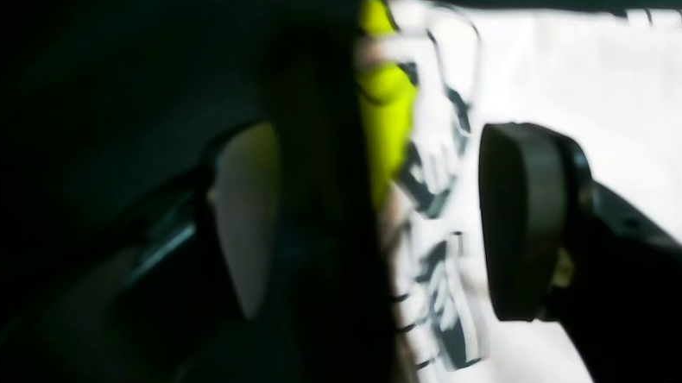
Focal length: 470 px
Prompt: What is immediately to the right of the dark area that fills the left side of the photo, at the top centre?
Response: A bright yellow patch

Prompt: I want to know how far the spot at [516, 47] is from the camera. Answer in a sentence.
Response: Measured from the camera, the spot at [516, 47] is 21.9 centimetres away.

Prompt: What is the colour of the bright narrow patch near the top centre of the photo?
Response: The patch is bright yellow.

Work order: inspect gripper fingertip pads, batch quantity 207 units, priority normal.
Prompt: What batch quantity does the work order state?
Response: 207 units

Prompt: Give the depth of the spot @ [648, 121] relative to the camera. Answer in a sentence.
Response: The camera depth at the spot @ [648, 121] is 24.1 centimetres.

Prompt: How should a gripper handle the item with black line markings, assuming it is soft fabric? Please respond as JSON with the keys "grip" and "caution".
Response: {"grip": "Pinch a fold gently between both fingertips", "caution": "Lift slowly and avoid pulling hard, so that the material does not snag or stretch"}

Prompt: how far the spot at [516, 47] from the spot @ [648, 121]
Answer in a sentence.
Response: The Euclidean distance from the spot at [516, 47] to the spot @ [648, 121] measures 9.2 centimetres.

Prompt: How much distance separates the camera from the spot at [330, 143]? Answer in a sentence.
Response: Along the camera's viewing axis, the spot at [330, 143] is 20.9 centimetres out.

